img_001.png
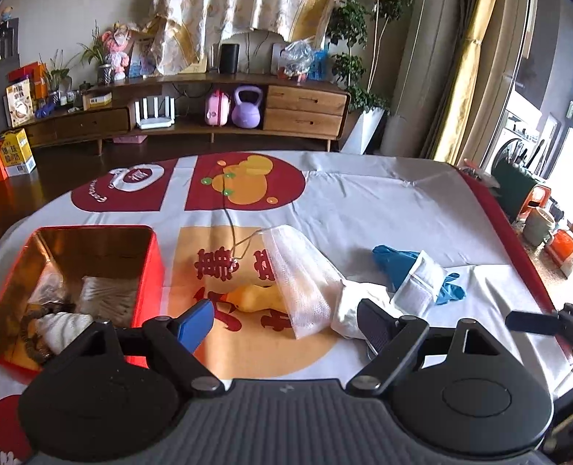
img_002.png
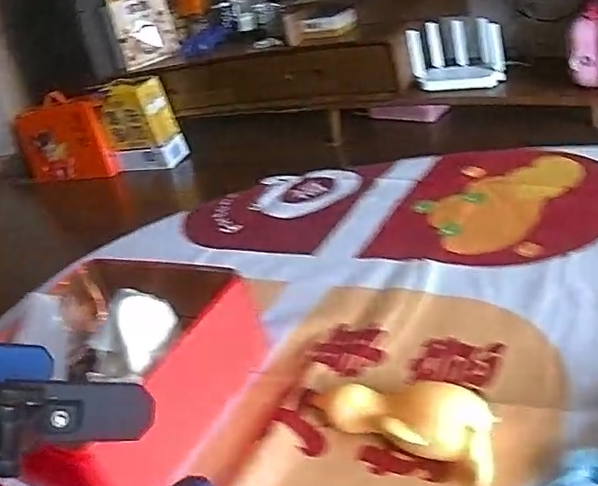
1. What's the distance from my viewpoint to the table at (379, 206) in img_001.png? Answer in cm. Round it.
approximately 50 cm
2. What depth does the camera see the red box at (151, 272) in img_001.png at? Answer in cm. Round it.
approximately 25 cm
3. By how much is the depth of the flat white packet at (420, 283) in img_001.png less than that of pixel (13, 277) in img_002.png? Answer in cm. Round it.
172 cm
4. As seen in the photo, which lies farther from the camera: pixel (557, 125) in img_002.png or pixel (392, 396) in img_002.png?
pixel (557, 125) in img_002.png
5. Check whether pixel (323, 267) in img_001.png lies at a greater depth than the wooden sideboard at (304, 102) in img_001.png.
no
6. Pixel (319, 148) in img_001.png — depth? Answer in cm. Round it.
approximately 180 cm
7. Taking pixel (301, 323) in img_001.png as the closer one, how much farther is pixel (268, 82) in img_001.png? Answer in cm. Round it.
approximately 120 cm
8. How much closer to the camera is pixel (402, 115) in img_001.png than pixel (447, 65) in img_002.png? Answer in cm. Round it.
30 cm
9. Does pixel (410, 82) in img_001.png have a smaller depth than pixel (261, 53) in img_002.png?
yes
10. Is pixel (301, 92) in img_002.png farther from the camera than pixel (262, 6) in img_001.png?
yes
